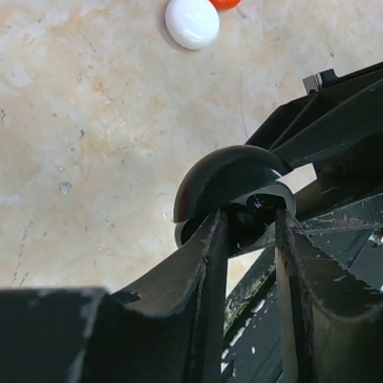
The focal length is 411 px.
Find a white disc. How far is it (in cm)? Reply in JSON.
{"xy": [191, 20], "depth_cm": 35.0}
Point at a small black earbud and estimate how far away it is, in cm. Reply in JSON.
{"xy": [256, 215], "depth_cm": 15.5}
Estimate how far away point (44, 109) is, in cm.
30.0
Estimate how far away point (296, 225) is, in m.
0.126
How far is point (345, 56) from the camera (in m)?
0.478
